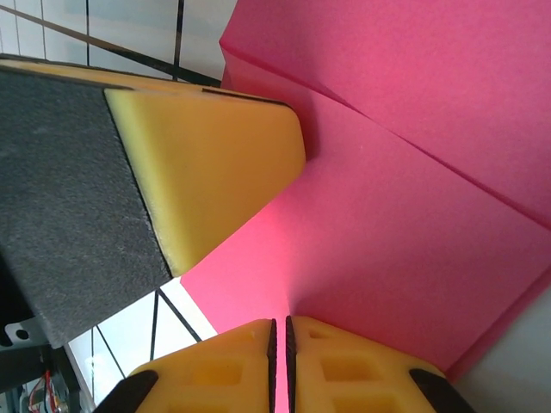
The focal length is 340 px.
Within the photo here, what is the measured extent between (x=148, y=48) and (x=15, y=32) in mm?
285

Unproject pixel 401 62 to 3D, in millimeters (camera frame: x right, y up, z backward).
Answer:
(24, 29, -65)

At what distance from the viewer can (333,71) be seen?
0.076 meters

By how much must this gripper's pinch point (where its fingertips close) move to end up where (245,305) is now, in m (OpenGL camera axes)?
(-0.012, 0.002, -0.021)

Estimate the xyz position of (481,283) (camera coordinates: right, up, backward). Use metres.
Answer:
(0.037, -0.013, -0.061)

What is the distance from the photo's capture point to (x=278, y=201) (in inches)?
3.74

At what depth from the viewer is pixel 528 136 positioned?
0.174 feet

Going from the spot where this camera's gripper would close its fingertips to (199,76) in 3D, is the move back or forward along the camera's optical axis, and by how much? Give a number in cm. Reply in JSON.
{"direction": "forward", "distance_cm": 2.2}

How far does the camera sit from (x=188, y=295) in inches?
5.64

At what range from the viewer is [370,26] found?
0.225 ft

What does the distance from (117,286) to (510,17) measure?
0.268 feet

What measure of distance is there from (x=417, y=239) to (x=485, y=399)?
0.105 ft

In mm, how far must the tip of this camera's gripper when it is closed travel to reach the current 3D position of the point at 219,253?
40

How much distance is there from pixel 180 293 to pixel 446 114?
0.126 m

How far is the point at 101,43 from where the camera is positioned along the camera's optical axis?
0.569 feet

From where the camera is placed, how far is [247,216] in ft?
0.233

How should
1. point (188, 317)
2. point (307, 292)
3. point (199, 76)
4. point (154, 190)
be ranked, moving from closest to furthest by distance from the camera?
1. point (154, 190)
2. point (307, 292)
3. point (199, 76)
4. point (188, 317)

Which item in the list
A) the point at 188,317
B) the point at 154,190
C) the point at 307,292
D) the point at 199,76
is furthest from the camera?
the point at 188,317

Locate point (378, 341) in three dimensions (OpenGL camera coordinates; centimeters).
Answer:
(2.4, -3.0, -7.8)

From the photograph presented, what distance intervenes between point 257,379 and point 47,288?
0.043 meters

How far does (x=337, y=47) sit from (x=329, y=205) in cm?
3.6

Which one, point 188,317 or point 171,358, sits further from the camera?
point 188,317

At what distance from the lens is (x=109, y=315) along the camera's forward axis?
68 millimetres

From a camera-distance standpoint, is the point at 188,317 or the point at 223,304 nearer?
the point at 223,304

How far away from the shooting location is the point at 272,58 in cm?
8.8

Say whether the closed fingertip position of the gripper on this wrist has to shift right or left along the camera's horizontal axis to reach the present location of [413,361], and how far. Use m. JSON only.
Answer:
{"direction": "right", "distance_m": 0.025}
